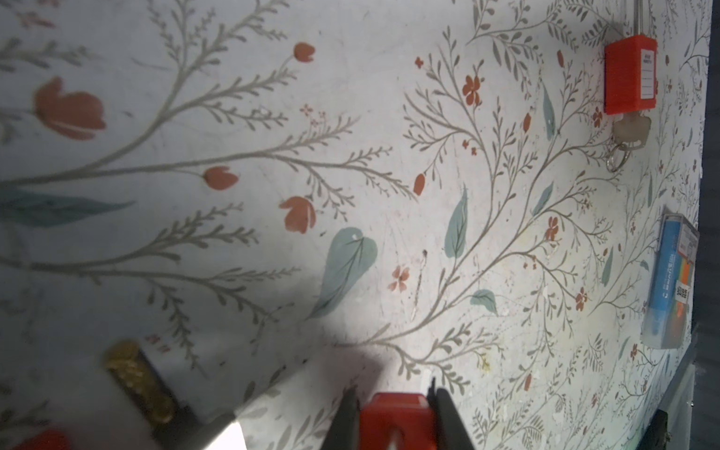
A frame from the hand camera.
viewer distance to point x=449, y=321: 147 millimeters
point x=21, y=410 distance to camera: 77 millimeters
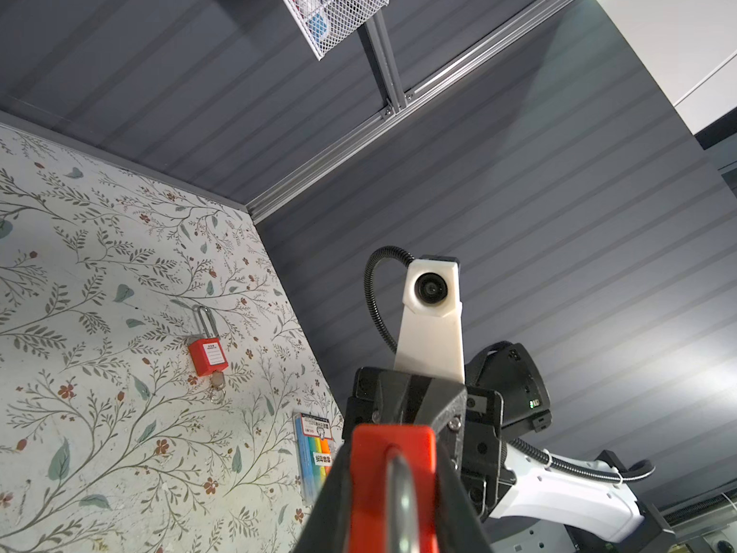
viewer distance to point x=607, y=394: 648 millimeters
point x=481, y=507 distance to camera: 177 millimeters
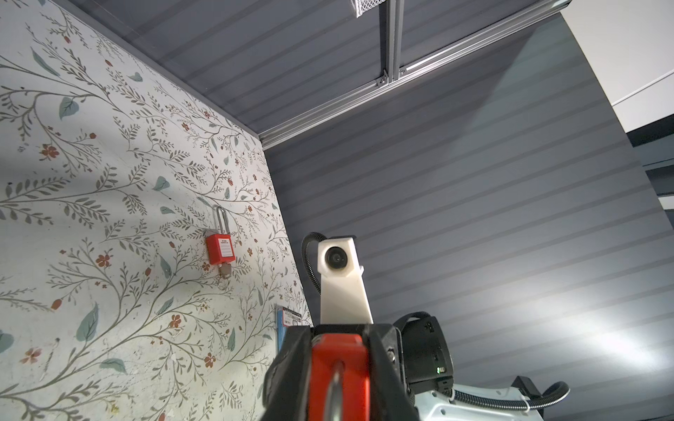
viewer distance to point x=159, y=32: 403 millimeters
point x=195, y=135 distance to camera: 457 millimeters
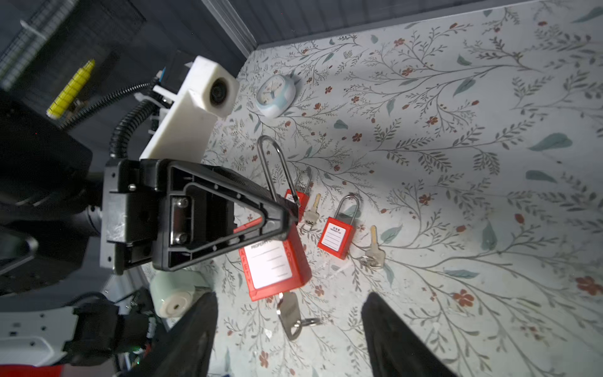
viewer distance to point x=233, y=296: 374 millimeters
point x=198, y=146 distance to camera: 176 millimeters
